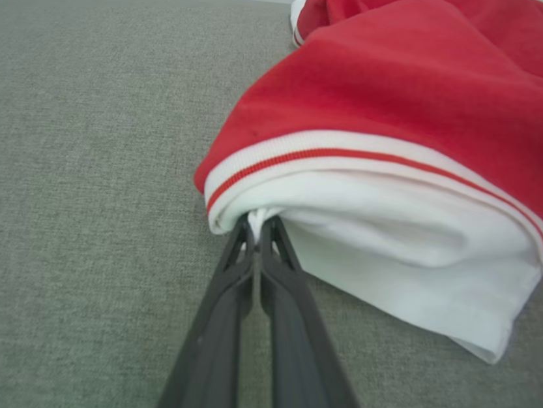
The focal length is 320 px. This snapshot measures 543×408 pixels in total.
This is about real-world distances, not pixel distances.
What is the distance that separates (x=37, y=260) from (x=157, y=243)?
45 mm

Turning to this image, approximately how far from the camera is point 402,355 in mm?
113

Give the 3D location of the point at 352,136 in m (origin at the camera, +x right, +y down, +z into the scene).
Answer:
(0.026, -0.022, 0.105)

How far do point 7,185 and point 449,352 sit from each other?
0.624ft

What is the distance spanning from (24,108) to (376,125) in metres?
0.179

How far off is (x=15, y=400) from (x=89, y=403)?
0.075 feet

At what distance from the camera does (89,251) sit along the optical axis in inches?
4.66

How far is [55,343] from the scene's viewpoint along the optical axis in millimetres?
101

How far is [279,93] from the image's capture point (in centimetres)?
11.3

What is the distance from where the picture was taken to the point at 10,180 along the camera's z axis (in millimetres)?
131

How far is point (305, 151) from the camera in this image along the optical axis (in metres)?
0.100

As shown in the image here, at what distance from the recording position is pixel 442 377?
0.366 ft

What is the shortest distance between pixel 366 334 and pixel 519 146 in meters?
0.090

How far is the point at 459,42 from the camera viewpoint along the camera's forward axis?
0.425 feet

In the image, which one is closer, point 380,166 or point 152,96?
point 380,166

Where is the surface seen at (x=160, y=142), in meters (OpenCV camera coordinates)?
(-0.055, -0.030, 0.153)

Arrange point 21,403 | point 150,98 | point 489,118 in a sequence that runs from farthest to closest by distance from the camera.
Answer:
point 150,98 → point 489,118 → point 21,403

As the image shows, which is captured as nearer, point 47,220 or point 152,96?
point 47,220

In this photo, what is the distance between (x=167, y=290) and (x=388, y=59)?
114mm

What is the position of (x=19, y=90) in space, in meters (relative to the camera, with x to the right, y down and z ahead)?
(-0.147, -0.066, 0.169)

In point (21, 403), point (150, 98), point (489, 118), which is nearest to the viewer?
point (21, 403)

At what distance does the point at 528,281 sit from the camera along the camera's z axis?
0.425 ft

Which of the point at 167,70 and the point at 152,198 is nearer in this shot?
the point at 152,198
